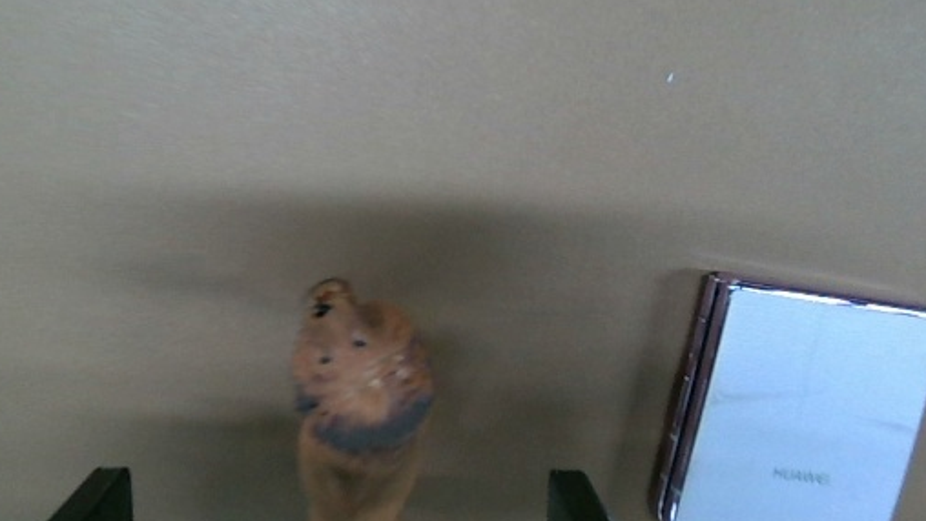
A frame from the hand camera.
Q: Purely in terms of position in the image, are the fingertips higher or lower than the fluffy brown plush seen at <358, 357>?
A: In the image, the fingertips appear lower than the fluffy brown plush seen at <358, 357>.
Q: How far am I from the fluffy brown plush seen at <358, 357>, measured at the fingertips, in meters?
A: Something like 0.034m.
